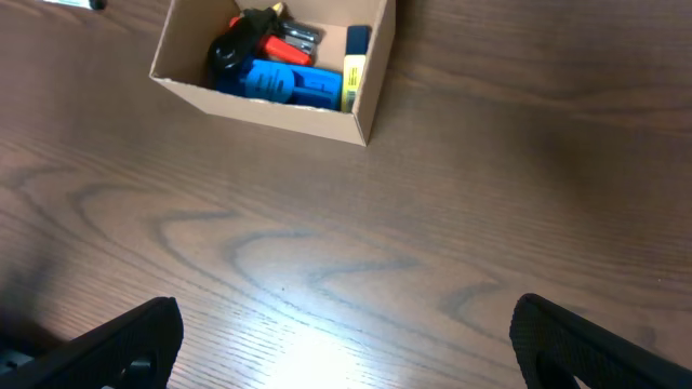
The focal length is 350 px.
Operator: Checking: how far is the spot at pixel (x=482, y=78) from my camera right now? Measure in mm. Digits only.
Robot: 366
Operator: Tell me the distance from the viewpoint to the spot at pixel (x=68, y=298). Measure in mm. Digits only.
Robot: 403
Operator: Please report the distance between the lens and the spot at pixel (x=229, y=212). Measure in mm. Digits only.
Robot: 387
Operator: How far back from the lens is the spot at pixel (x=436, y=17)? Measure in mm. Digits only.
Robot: 381
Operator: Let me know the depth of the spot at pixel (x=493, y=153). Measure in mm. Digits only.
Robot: 355
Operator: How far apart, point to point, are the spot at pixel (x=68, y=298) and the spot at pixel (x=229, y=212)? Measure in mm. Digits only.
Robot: 219
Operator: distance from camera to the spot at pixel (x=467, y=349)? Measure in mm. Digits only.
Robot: 335
